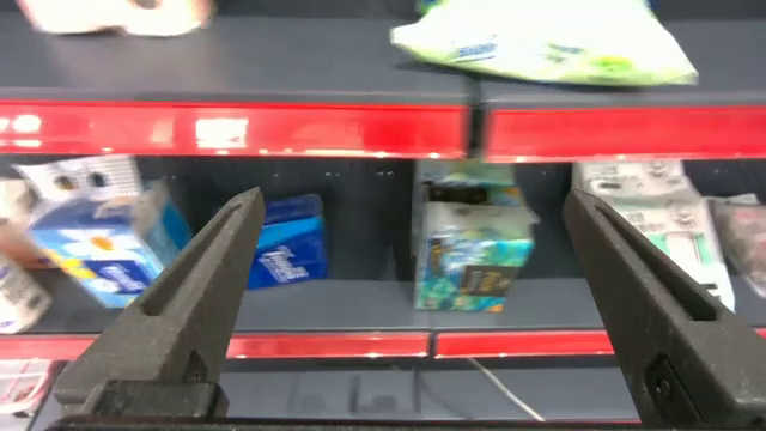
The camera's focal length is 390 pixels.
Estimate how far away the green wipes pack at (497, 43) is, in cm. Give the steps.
Physical size ~ 19.7 cm
Opposite edges: (391, 43), (676, 43)
Size in pixels = 676 - 391 = 285 px
Distance from the camera = focal length * physical size / size in pixels = 390 * 19.7 / 285 = 27.0 cm
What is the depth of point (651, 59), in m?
0.271
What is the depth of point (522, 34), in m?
0.285
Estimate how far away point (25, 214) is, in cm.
61.0
